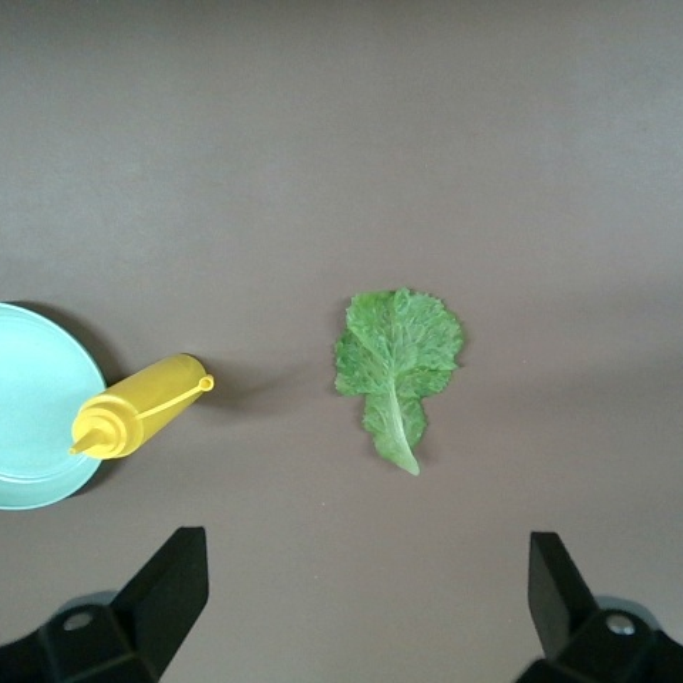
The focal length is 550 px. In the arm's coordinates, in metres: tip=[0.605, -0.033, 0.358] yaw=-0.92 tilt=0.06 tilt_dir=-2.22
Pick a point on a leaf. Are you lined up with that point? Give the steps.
Leaf: at (400, 342)
Where the gripper would land: (387, 346)
Offset right in the image ~ 0.012 m
Offset up in the image ~ 0.004 m
Image right, in the arm's axes = (cos(yaw), sin(yaw)) = (cos(-0.92), sin(-0.92)) = (0.606, -0.796)
Image up, in the arm's axes = (-sin(yaw), cos(yaw)) = (0.796, 0.606)
Move = offset right * image right + offset up * image up = 0.012 * (0.606, -0.796) + 0.004 * (0.796, 0.606) = (0.010, -0.007) m
New position = tip + move = (0.605, -0.033) + (0.010, -0.007) = (0.615, -0.040) m
Length of the move = sqrt(0.010**2 + (-0.007)**2) = 0.012 m
Lined up (within 0.02 m)? 0.012 < 0.02, so yes
